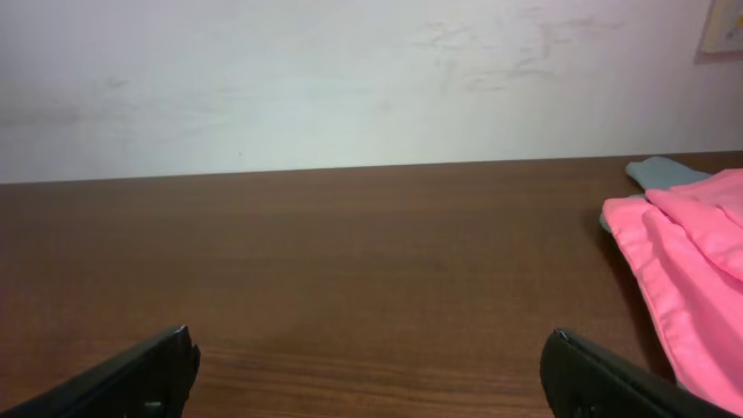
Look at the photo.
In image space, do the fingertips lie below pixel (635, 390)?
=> No.
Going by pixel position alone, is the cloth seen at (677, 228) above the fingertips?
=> Yes.
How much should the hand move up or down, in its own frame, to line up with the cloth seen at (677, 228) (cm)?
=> 8.6 cm down.
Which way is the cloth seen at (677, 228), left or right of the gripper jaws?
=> Right.
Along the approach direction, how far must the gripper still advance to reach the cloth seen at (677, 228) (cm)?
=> 23.1 cm.
